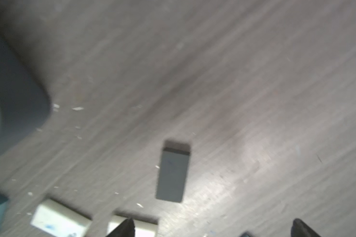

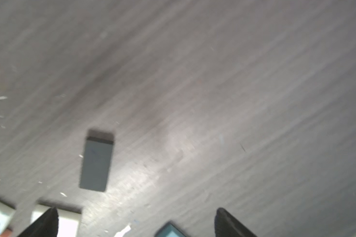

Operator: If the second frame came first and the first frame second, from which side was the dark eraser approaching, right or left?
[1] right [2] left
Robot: 2
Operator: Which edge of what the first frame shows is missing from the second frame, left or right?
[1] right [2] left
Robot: 2
